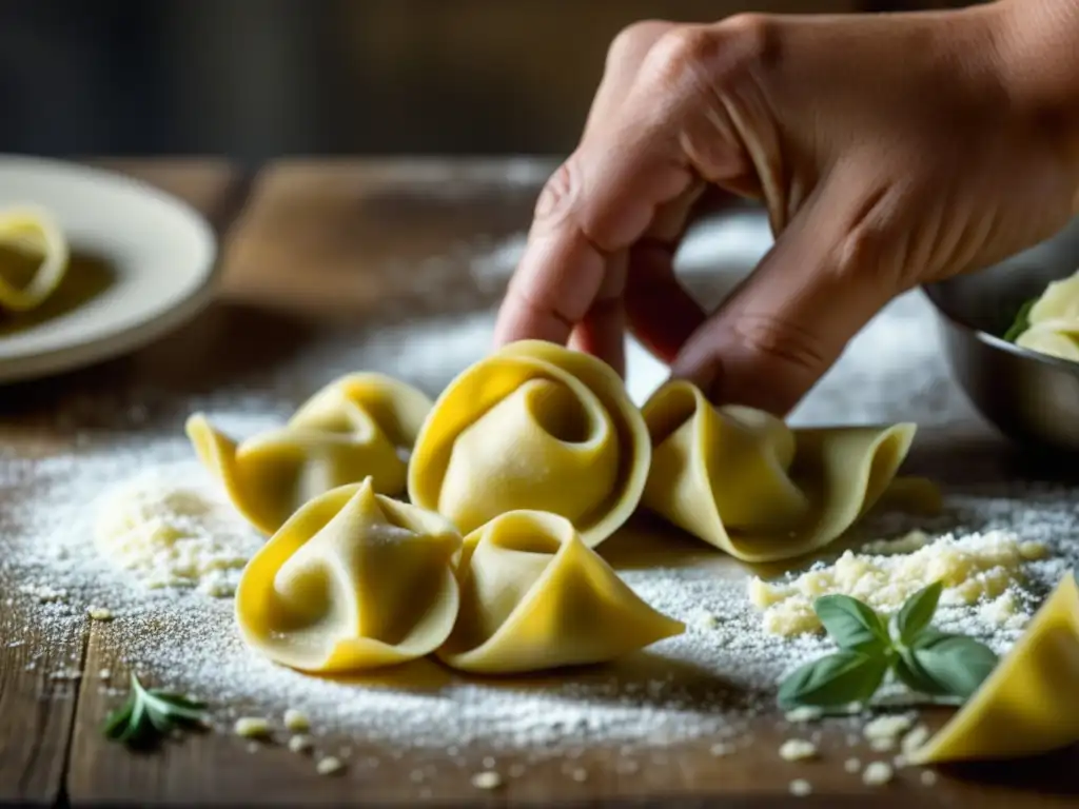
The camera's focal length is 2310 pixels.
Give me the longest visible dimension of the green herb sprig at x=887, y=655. 3.7 centimeters
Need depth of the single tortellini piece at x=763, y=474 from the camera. 48.1 centimeters
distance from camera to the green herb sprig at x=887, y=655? 42.0 centimeters
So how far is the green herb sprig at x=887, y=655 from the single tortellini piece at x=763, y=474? 7.0 centimeters
